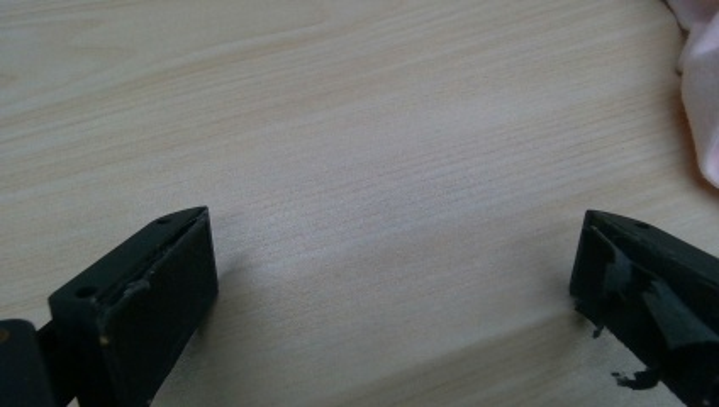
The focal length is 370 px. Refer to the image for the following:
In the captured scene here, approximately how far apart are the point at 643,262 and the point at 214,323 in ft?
0.340

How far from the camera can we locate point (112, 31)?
0.146 metres

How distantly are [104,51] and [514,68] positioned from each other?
158 mm

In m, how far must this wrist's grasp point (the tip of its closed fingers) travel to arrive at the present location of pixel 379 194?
0.012

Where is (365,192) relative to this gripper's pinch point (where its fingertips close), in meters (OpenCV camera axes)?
(-0.008, -0.010, 0.006)

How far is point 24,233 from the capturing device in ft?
0.370

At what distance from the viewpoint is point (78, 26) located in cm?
14.7

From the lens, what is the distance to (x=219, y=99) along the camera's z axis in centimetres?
13.2

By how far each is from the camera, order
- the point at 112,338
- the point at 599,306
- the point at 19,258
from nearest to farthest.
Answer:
the point at 112,338 → the point at 599,306 → the point at 19,258

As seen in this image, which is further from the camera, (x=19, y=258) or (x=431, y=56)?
(x=431, y=56)

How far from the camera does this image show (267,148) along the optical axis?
0.124 m

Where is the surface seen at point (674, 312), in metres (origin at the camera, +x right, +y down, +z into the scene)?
(0.055, 0.019, 0.063)

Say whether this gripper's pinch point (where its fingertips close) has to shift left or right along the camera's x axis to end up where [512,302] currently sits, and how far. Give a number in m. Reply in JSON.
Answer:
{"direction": "right", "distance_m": 0.034}

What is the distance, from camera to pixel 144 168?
12.1 cm

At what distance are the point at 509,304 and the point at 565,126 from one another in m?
0.068

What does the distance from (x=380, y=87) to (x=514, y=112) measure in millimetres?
49

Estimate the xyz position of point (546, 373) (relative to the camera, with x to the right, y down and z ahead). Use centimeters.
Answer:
(5.1, 4.7, 9.9)

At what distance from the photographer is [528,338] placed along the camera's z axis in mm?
102

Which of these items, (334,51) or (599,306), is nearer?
(599,306)

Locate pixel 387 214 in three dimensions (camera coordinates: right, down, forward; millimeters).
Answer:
(9, 4, 116)

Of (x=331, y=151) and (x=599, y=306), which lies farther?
(x=331, y=151)

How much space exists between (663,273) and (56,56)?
199 mm

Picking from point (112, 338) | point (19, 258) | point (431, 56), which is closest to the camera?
point (112, 338)

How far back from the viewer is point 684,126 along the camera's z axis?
13.1 cm

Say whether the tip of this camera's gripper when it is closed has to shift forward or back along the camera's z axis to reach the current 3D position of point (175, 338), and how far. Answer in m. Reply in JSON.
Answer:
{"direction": "back", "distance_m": 0.038}

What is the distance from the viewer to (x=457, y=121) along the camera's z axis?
5.09 inches
